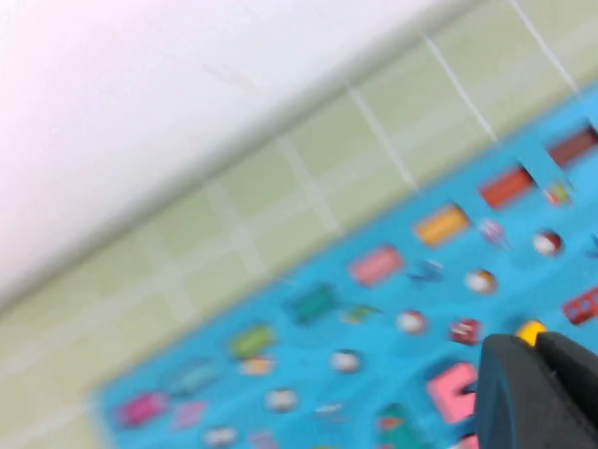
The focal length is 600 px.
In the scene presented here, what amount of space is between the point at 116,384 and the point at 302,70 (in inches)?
8.26

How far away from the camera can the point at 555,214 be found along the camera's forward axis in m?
0.31

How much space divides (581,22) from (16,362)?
15.20 inches

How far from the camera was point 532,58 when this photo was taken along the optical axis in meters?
0.34

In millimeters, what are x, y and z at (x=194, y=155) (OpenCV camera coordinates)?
(-63, -42, 365)

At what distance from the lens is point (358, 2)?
31.4 centimetres

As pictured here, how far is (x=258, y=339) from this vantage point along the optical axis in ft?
1.09

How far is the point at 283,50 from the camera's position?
1.040ft

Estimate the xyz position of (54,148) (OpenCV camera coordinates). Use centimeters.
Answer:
(-12.1, -3.8, 29.9)

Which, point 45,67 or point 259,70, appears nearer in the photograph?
point 45,67

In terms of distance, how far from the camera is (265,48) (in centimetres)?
30.9

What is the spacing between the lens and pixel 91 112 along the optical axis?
0.29 meters

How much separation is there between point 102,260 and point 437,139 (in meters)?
0.21

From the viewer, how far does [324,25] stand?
0.32 metres

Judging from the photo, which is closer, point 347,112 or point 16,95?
point 16,95

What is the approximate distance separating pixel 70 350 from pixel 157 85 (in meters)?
0.17

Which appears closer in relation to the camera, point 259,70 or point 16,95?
point 16,95

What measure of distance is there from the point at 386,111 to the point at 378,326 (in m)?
0.12

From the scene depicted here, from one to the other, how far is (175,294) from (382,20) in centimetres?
19.7

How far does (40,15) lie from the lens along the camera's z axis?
23.1 cm

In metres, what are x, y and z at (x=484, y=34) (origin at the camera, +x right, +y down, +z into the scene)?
(0.106, -0.109, 0.345)
